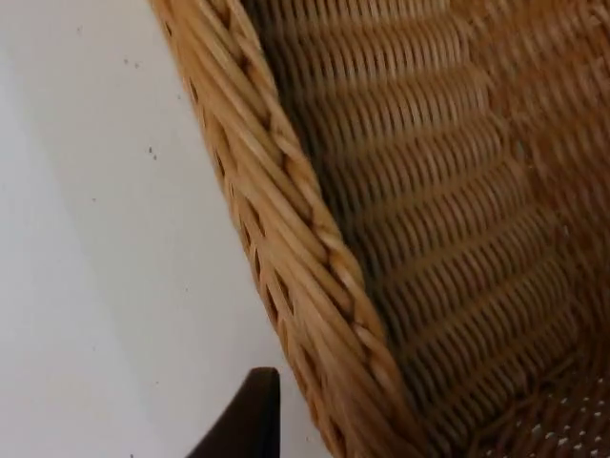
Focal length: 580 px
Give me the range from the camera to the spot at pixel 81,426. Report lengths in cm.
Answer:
16.4 cm.
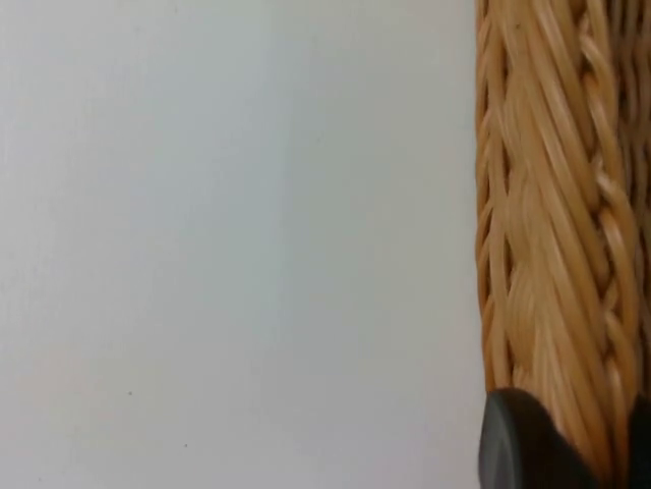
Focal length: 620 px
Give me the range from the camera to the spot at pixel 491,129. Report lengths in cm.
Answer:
13.6 cm.
